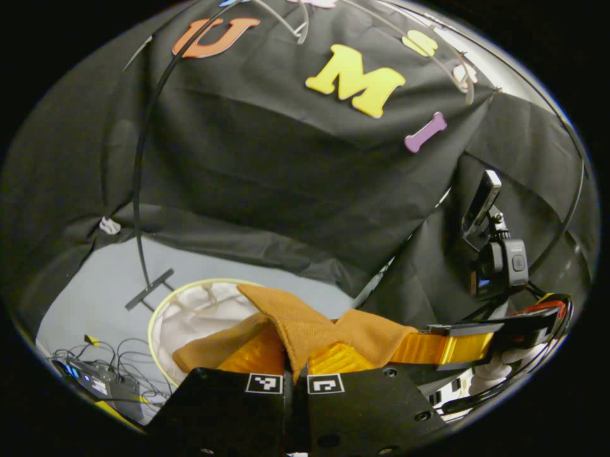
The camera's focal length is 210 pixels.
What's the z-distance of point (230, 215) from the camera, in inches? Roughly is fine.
About 35 in from the camera.
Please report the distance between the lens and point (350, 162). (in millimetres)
Point (350, 162) sits about 762 mm away.
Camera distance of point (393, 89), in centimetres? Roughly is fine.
The depth is 56 cm.
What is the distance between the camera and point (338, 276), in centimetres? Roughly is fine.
Close to 104 cm.
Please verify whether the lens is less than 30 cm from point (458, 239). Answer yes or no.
No
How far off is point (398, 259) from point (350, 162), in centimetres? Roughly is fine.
About 61 cm apart.
